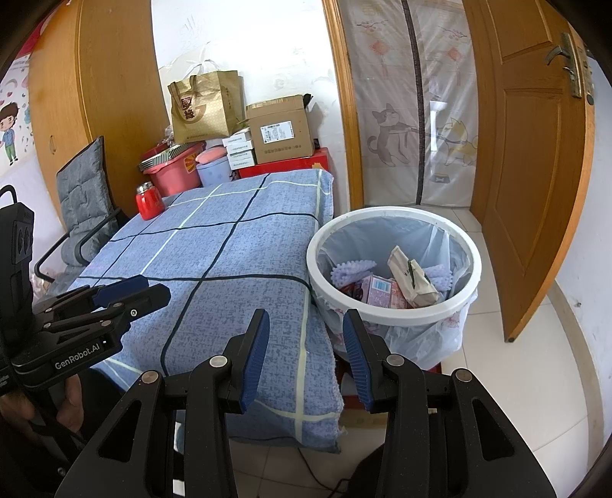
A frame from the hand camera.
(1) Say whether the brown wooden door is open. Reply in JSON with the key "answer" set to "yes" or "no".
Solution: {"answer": "yes"}
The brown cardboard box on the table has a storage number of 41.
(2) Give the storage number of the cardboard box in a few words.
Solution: Storage number 41
(3) I want to know how far the blue checked tablecloth at (230, 245) is from the camera. I need it in millimetres. Format: JSON
Solution: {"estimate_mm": 375}
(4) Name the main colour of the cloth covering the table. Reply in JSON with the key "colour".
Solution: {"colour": "blue"}
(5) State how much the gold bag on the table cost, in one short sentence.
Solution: I can't tell the bag's cost from the photo.
(6) Tell which is farther away: the red flask at (150, 202) or the crumpled beige paper bag at (415, 277). Format: JSON
Solution: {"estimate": "red flask"}
(7) please estimate depth for the white round trash bin at (390, 313)
I need it in millimetres. Format: JSON
Solution: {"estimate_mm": 218}
